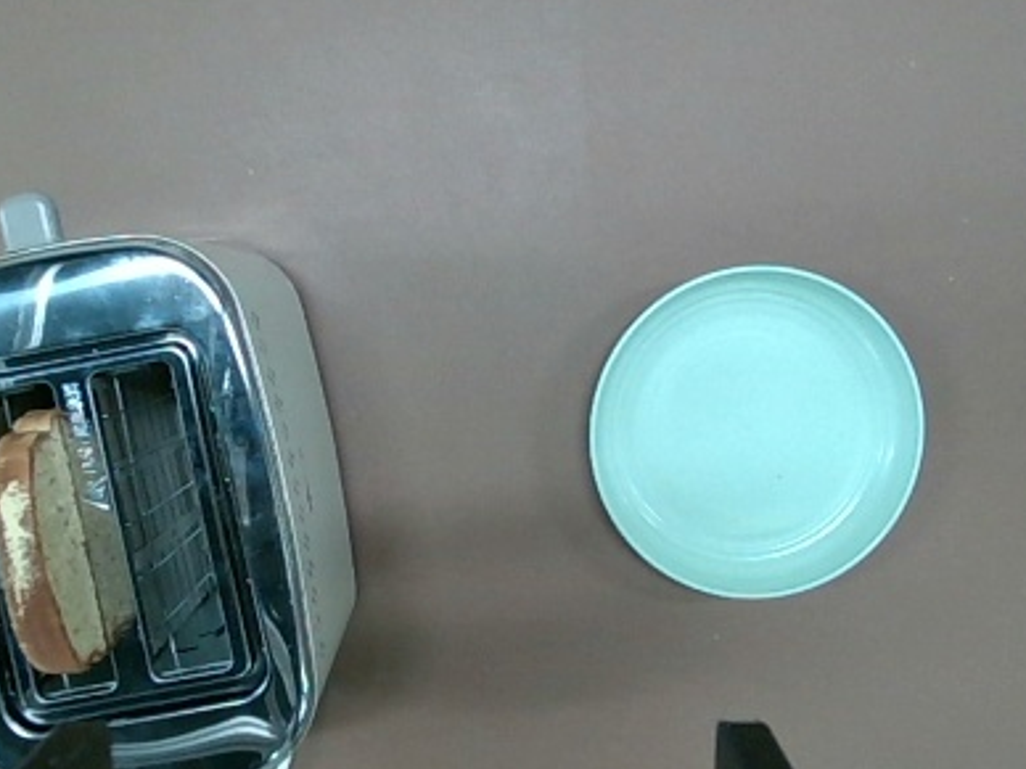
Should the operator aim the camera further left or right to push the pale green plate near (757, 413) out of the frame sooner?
left

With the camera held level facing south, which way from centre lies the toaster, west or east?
east

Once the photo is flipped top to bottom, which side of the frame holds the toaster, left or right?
left

